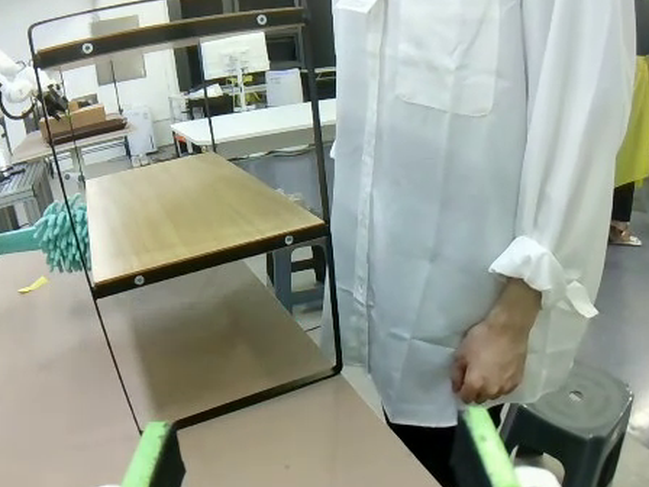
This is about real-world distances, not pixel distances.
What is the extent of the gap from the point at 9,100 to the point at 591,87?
2431mm

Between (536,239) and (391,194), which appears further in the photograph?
(391,194)

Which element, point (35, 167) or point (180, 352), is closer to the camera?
point (180, 352)

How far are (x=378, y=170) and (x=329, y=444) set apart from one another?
337 millimetres

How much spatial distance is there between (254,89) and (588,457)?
5.583 meters

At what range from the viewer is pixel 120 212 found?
0.542 m

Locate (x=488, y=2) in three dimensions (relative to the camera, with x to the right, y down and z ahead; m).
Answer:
(0.166, -0.243, 0.469)

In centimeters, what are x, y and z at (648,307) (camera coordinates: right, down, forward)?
(142.8, 25.9, 197.7)

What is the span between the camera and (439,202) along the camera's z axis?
1.880ft

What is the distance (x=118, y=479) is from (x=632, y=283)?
95.98 inches

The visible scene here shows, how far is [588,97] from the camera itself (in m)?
0.436

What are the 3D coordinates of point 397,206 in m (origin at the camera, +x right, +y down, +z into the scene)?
(0.087, -0.044, 0.618)

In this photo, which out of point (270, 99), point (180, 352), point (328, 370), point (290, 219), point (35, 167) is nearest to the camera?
point (290, 219)

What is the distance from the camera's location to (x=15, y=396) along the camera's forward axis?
50.1 centimetres

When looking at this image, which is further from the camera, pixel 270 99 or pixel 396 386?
pixel 270 99

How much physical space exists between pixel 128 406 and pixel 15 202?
2.000 m

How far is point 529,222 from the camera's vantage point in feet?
1.732

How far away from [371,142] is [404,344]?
0.256 m

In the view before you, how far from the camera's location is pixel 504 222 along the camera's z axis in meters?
0.557

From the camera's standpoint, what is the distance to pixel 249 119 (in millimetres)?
2182

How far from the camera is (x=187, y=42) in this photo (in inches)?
14.05

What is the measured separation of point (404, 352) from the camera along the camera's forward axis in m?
0.656

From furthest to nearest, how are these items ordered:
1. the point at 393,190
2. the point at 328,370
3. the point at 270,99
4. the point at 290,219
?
the point at 270,99 → the point at 393,190 → the point at 328,370 → the point at 290,219
